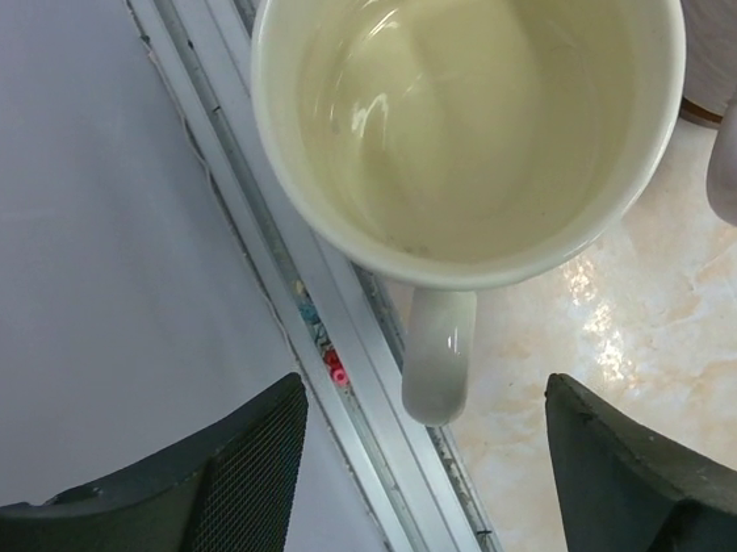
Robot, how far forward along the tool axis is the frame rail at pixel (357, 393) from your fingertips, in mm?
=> 67 mm.
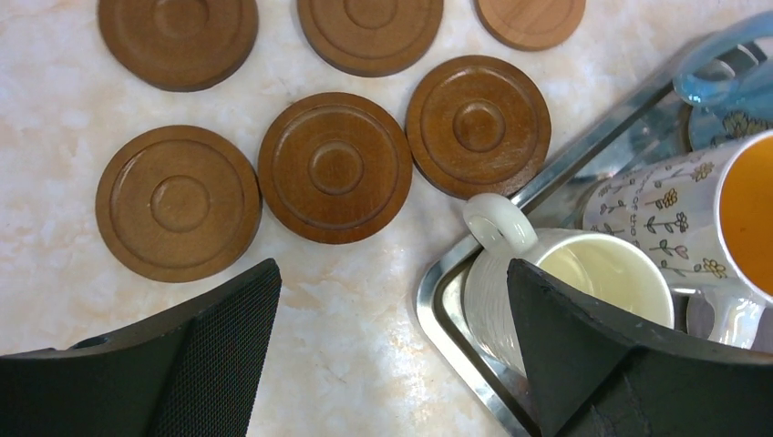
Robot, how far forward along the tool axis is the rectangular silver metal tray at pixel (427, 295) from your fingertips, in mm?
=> 58 mm.
